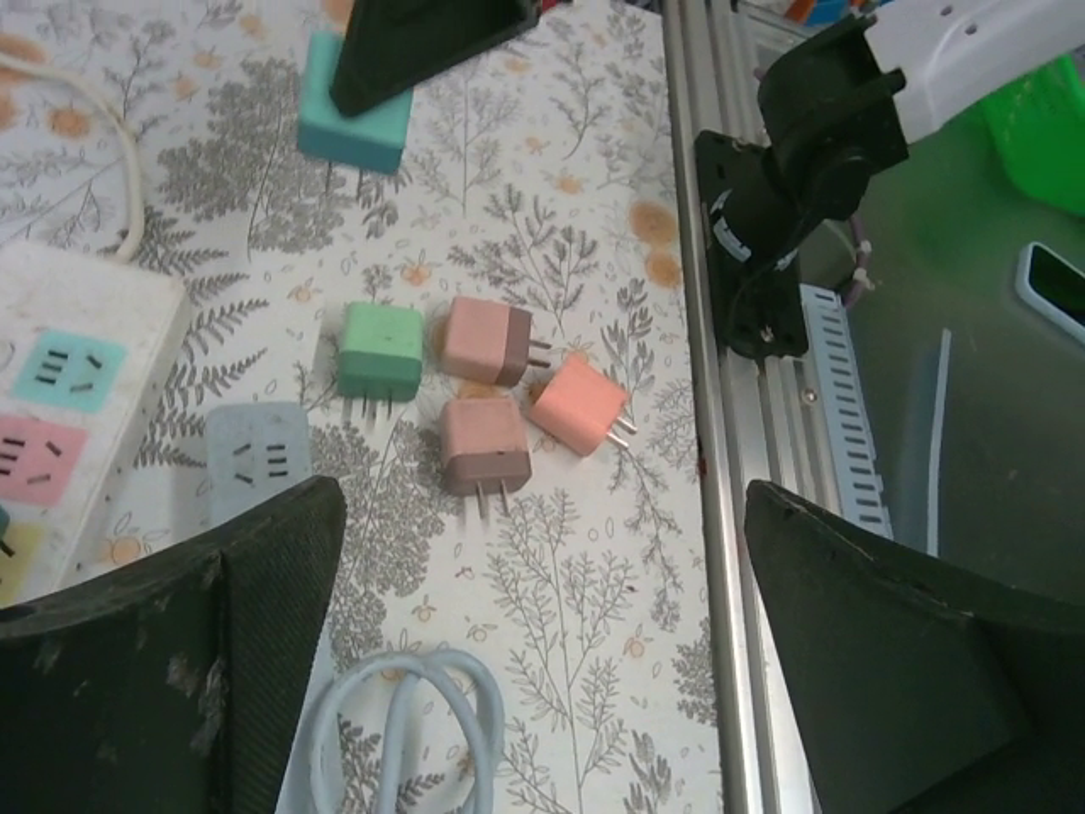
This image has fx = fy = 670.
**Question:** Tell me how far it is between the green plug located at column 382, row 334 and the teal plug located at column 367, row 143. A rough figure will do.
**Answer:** ~11 centimeters

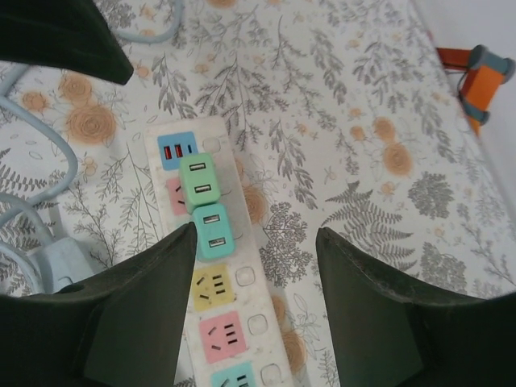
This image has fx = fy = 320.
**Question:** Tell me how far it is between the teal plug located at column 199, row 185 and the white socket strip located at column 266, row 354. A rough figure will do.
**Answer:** ~15 centimeters

